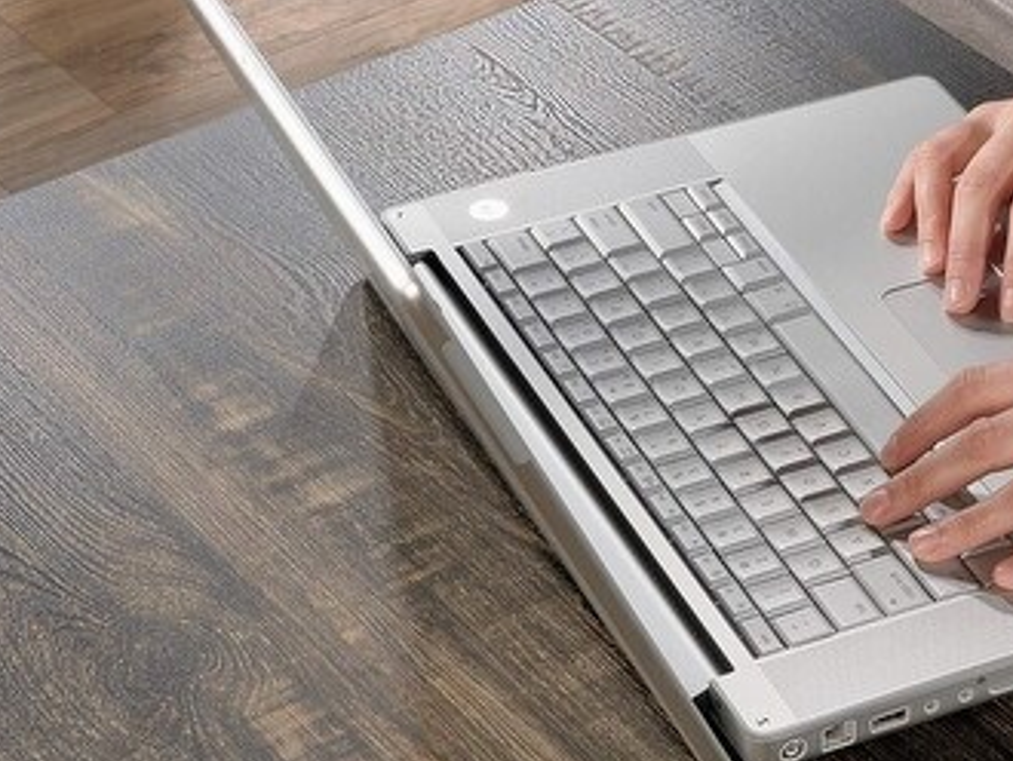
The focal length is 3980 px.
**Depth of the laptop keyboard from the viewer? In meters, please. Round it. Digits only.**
1.5

